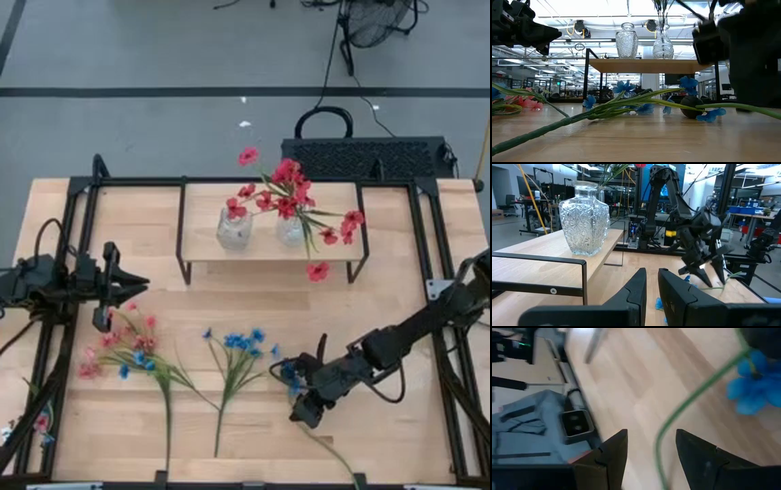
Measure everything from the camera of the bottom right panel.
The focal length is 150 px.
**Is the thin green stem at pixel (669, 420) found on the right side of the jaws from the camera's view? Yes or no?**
yes

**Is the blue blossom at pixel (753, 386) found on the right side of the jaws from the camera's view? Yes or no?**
yes

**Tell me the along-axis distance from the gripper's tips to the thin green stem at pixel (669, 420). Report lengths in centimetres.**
2.6 cm

